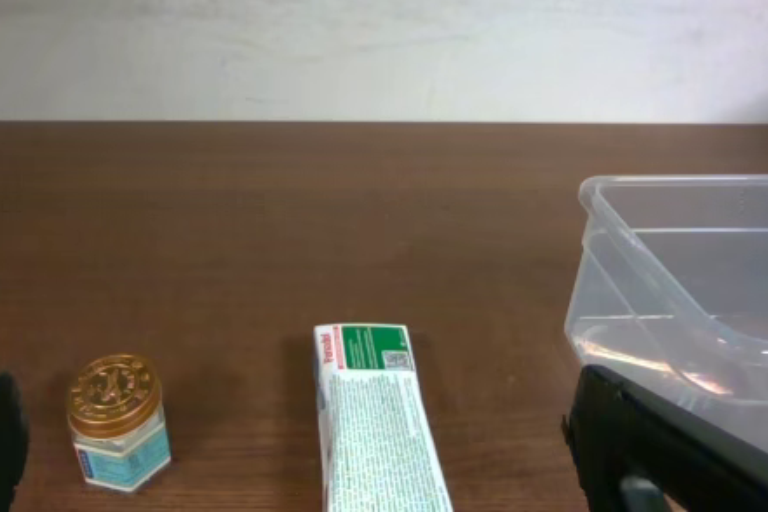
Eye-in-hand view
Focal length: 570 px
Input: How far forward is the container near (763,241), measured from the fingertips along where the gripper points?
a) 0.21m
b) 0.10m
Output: a
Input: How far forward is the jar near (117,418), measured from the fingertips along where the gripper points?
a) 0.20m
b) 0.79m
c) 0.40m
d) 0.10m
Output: d
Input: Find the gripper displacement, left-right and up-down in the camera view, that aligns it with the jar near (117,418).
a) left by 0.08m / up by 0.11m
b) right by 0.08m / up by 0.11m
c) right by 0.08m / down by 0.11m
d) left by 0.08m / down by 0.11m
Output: d
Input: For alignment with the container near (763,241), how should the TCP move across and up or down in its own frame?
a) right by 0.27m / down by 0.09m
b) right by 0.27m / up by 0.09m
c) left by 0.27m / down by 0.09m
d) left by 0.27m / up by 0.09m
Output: a
